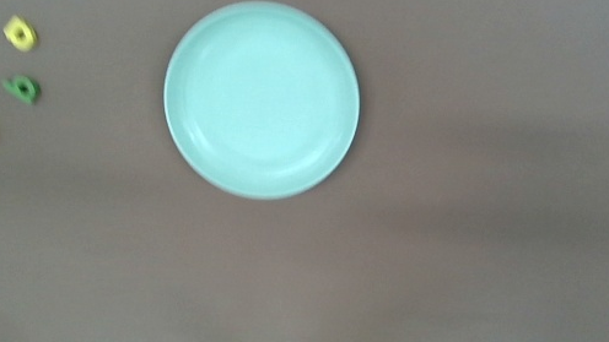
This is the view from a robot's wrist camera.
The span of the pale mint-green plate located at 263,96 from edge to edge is 0.199m.
